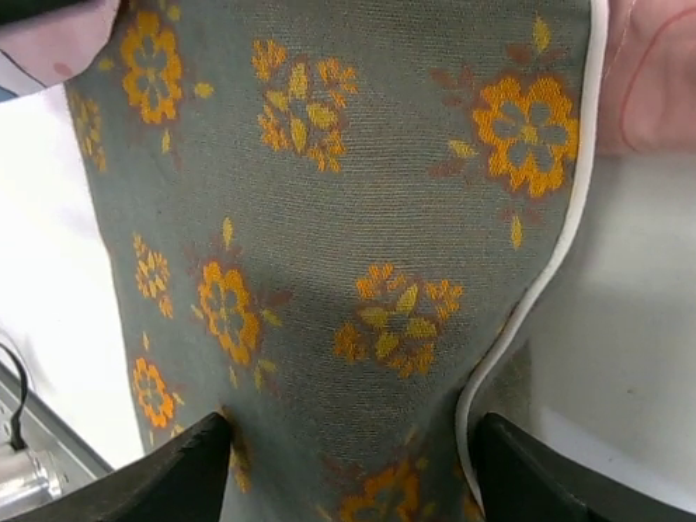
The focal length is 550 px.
Test item: indicate whether the pink pillowcase @ (684, 59) is located left or right of the gripper.
right

